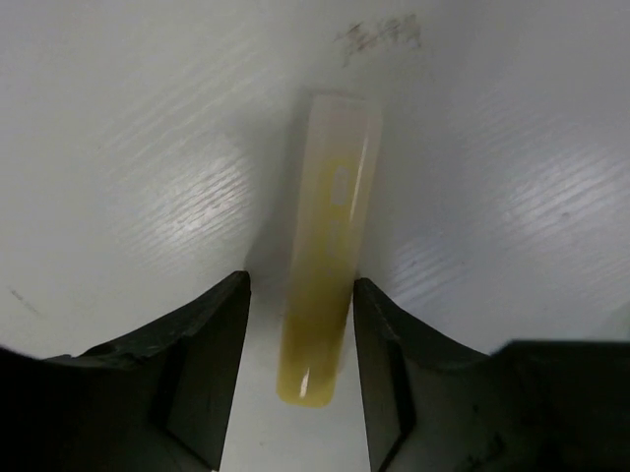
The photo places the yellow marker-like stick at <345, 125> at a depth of 127 mm.
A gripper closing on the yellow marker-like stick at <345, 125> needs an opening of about 23 mm.
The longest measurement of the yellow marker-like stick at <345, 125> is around 116 mm.
